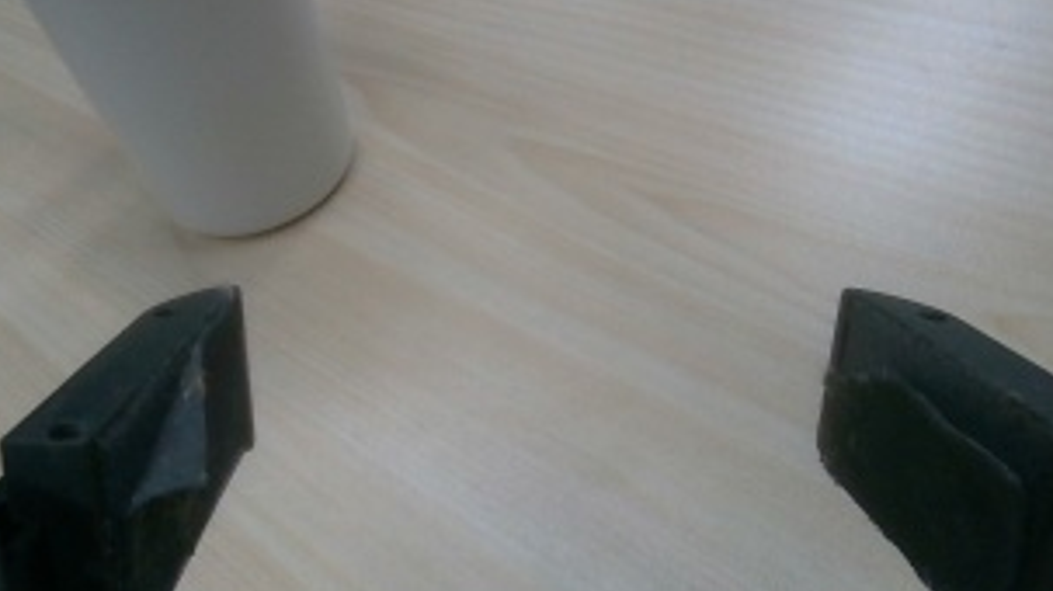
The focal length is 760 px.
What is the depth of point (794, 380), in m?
0.184
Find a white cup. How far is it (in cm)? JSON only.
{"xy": [175, 19], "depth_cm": 18.4}
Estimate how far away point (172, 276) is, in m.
0.242
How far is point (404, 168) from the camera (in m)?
0.258
